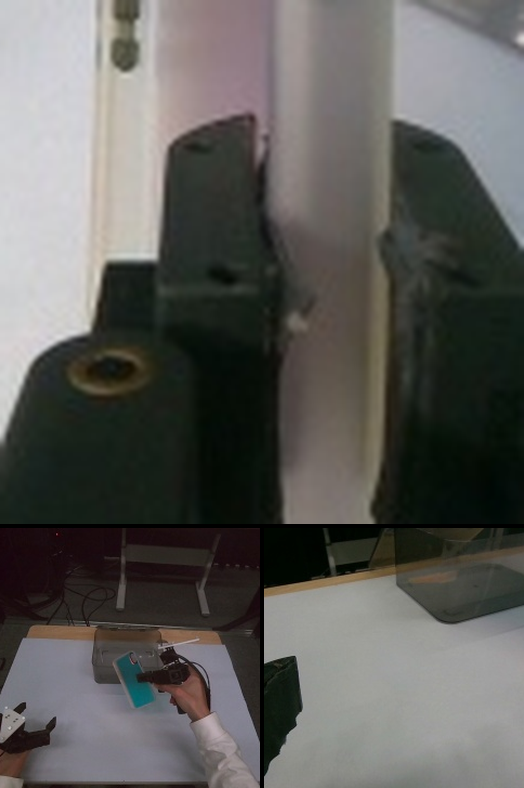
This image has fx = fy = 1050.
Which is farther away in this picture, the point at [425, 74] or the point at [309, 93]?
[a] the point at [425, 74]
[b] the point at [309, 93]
[a]
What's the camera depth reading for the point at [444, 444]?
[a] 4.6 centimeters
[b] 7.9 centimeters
[b]
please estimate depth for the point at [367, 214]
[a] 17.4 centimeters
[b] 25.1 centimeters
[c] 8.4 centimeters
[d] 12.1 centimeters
[c]
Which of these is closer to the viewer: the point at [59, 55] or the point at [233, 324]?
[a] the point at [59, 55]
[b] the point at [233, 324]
[b]
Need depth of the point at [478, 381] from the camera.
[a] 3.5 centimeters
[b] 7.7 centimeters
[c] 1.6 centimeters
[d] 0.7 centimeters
[b]
